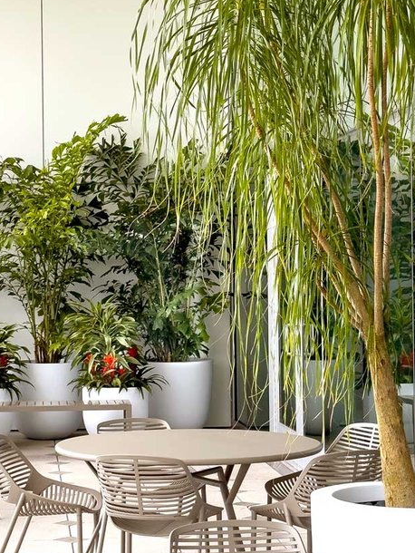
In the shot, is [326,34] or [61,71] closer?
[326,34]

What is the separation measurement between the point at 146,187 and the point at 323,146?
6.47m

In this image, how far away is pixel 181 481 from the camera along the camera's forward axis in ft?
13.1

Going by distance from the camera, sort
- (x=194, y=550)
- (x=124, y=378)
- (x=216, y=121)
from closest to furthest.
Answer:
(x=194, y=550) < (x=216, y=121) < (x=124, y=378)

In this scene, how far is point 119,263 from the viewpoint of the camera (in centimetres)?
1045

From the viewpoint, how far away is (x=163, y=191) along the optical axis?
971 centimetres

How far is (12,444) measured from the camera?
4708mm

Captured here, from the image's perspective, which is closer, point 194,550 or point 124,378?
point 194,550

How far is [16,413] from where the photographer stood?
983 centimetres

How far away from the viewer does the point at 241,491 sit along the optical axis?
24.9 feet

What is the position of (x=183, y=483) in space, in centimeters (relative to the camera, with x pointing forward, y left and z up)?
(398, 8, -72)

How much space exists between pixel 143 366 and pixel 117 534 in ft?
11.5

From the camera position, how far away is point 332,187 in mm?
3803

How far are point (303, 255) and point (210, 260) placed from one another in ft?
21.3

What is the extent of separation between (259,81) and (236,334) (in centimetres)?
703

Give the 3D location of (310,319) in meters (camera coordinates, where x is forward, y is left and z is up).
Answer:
(3.63, -0.32, -0.14)

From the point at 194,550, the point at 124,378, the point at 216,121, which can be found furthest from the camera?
the point at 124,378

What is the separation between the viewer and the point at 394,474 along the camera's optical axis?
377 centimetres

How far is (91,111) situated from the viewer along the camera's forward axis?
1053 centimetres

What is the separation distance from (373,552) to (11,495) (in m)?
1.73

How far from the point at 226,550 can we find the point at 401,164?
2770 mm

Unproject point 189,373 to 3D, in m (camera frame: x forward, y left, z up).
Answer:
(9.89, 0.15, -0.84)

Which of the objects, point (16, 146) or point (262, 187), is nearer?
point (262, 187)
